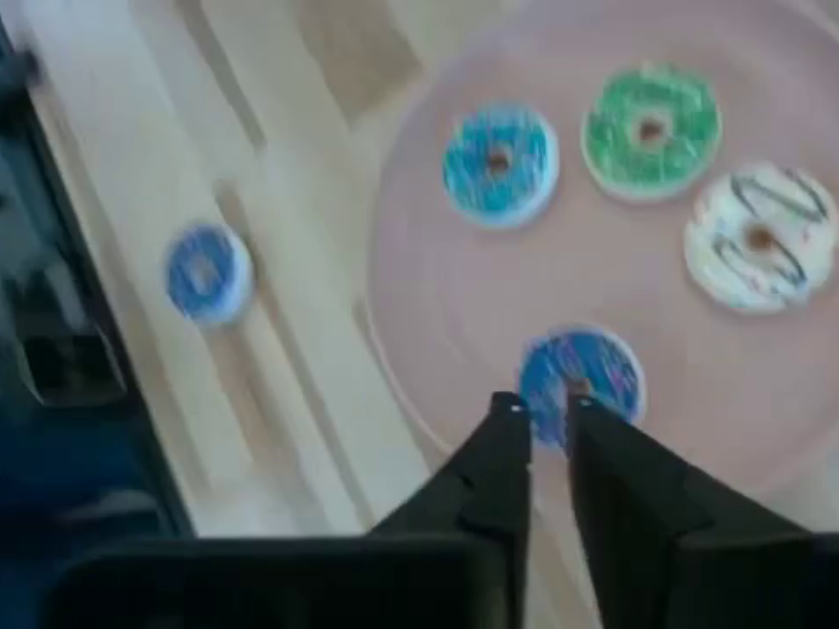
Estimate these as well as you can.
Operator: How wide should I open the fingers to get around the green donut near (652, 128) in cm?
Robot: 4.6 centimeters
Operator: Which is closer to the camera if you compare the blue donut near (500, 154) and the plate near (764, 381)?
Robot: the plate
